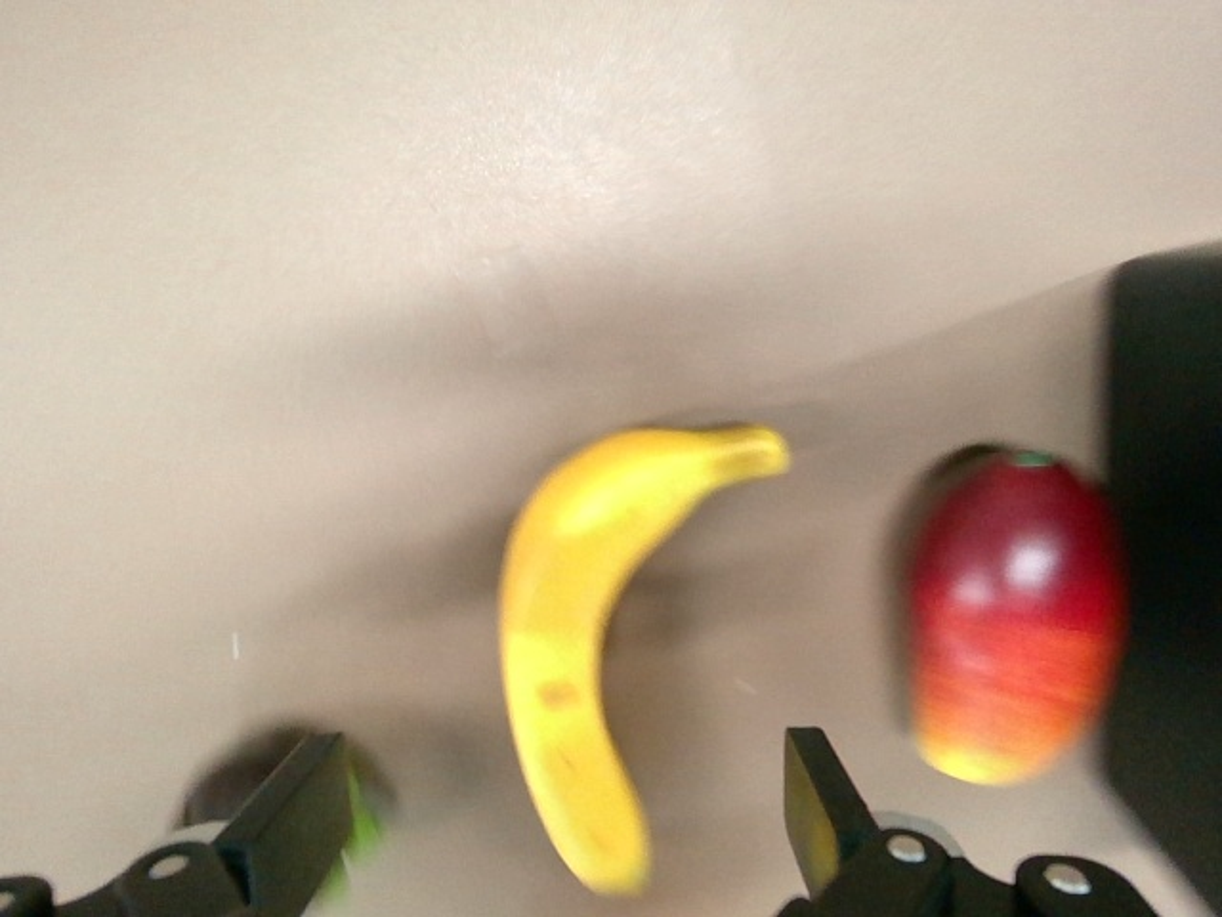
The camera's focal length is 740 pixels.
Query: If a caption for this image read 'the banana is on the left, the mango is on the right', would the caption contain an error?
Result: no
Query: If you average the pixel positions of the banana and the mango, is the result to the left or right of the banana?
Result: right
